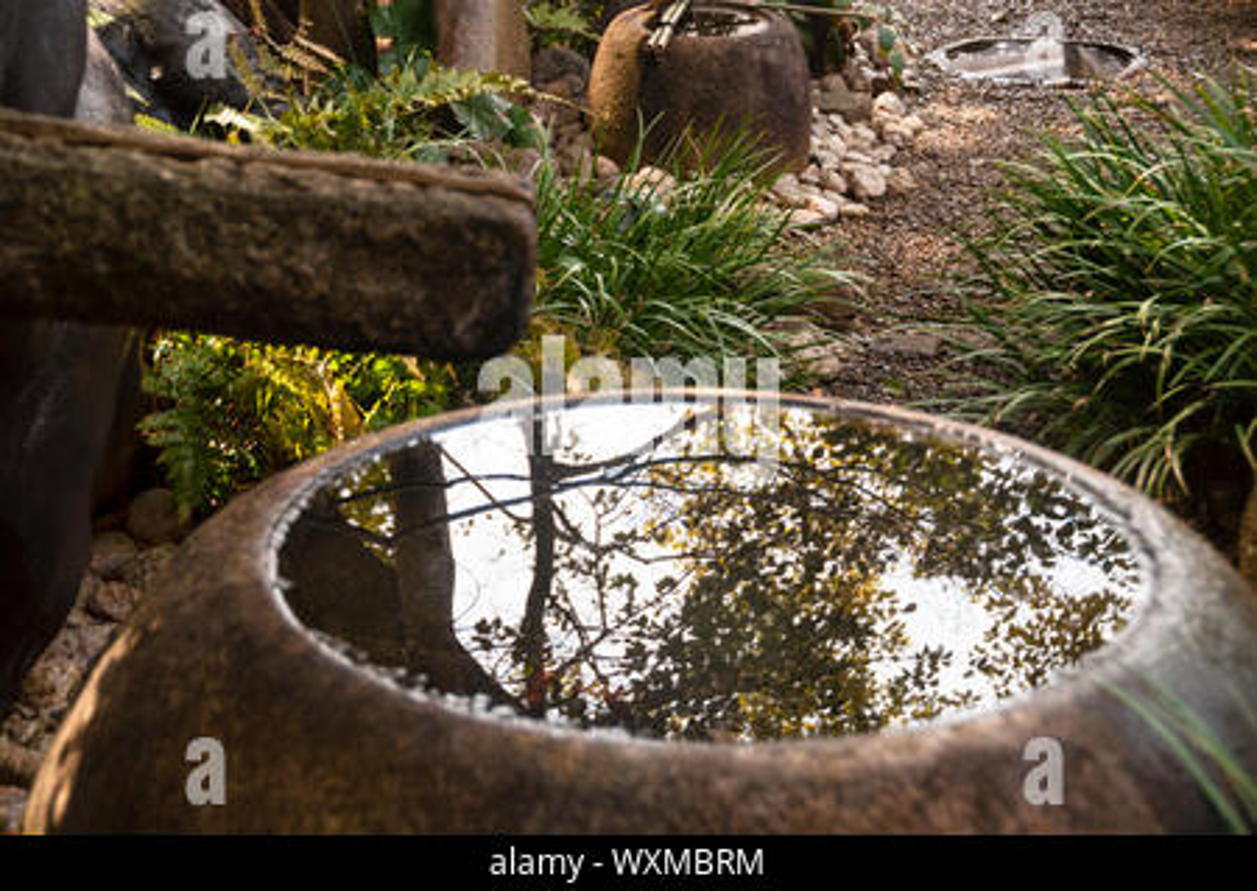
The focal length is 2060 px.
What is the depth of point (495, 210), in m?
1.094
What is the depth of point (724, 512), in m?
1.332
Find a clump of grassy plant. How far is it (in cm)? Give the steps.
Location: (674, 261)
Endpoints: (540, 249), (850, 275)
Span in the image = √((850 − 540)² + (275 − 249)²) = 311 px
Real span ≈ 37.0 cm
Depth = focal length × real span ÷ span in the image = 2060 × 37.0 ÷ 311 = 245.1 cm
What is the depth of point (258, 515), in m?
1.178
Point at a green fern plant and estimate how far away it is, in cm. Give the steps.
Location: (269, 409)
Endpoints: (141, 428), (453, 378)
Span in the image = √((453 − 141)² + (428 − 378)²) = 316 px
Real span ≈ 30.7 cm
Depth = focal length × real span ÷ span in the image = 2060 × 30.7 ÷ 316 = 200.1 cm
